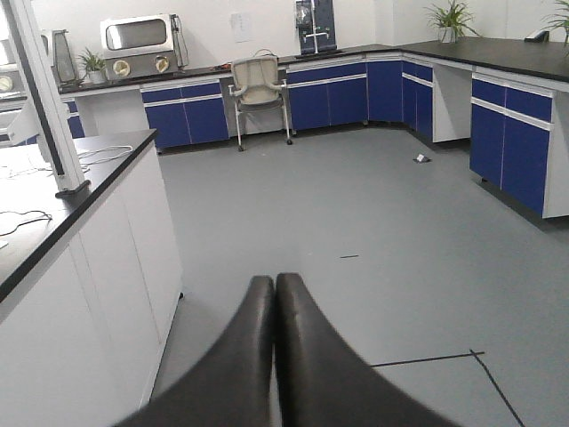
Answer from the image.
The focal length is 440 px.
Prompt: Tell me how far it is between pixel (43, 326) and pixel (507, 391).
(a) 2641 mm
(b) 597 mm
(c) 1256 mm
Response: (c) 1256 mm

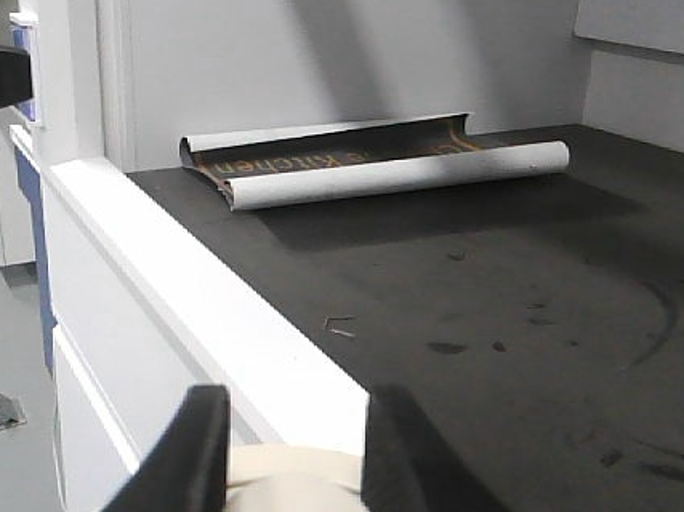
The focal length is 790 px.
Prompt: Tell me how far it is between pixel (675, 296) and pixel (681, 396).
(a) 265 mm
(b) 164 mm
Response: (b) 164 mm

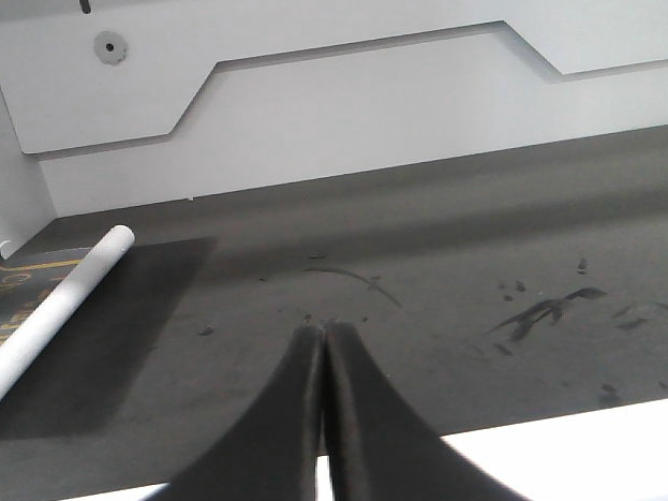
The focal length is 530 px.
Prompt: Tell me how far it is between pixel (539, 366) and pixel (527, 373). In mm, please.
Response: 14 mm

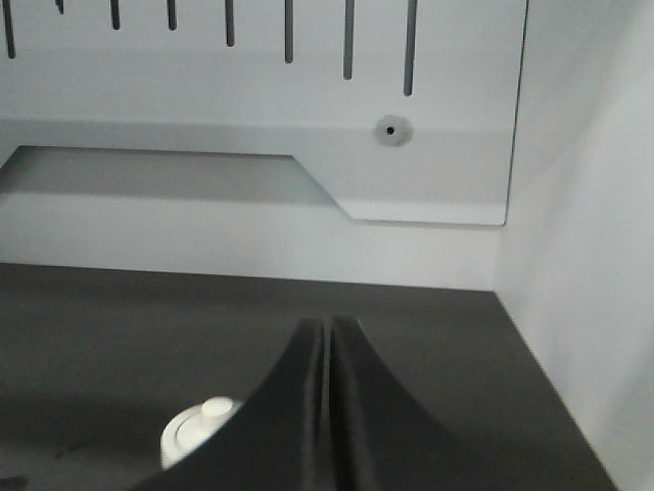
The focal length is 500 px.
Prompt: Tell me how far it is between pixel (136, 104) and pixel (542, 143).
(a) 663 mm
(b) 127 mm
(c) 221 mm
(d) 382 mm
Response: (a) 663 mm

